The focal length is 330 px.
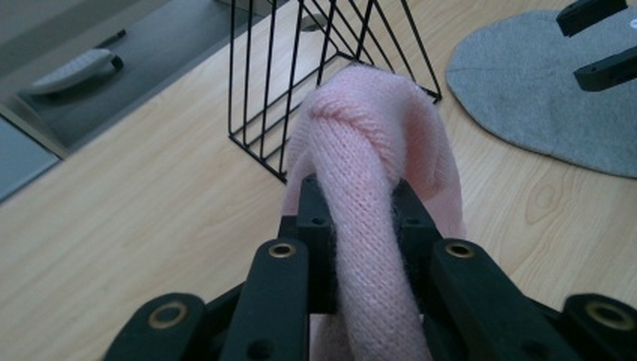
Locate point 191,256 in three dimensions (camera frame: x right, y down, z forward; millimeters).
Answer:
(-120, 71, 305)

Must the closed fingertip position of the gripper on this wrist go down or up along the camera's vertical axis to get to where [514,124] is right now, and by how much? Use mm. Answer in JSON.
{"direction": "up", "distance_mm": 64}

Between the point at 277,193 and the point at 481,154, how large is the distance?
0.20m

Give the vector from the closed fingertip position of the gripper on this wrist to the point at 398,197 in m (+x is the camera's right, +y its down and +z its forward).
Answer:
(0.013, -0.003, -0.020)

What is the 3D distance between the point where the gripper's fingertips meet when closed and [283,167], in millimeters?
239

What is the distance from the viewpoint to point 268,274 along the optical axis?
6.5 cm

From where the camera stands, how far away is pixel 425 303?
0.08 metres

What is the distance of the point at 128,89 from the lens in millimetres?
1523

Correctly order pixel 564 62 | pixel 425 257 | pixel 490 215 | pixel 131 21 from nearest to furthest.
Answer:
pixel 425 257, pixel 490 215, pixel 564 62, pixel 131 21

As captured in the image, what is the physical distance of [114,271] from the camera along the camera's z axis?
1.015 ft

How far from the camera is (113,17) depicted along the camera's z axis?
3.795ft

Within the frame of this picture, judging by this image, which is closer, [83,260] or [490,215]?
[490,215]

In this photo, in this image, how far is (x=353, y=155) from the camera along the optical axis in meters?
0.09

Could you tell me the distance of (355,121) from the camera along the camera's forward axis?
0.09 m

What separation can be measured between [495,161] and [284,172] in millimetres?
205

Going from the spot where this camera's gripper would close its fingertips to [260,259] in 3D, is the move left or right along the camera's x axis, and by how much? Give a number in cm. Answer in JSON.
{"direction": "left", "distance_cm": 2.2}

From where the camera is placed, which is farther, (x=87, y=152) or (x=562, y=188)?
(x=87, y=152)

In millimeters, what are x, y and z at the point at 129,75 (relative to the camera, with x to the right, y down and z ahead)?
(-926, -513, 1585)

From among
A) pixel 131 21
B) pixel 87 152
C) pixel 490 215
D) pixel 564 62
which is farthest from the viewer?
pixel 131 21

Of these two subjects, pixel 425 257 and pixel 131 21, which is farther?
pixel 131 21

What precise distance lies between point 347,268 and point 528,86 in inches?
14.57

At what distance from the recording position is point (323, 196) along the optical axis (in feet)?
0.30

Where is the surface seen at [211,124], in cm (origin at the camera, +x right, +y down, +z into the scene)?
(-13.5, -7.1, 40.6)

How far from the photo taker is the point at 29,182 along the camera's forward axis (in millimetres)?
1190

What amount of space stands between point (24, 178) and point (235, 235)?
51.68 inches

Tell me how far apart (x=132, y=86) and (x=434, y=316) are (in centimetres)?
177.6
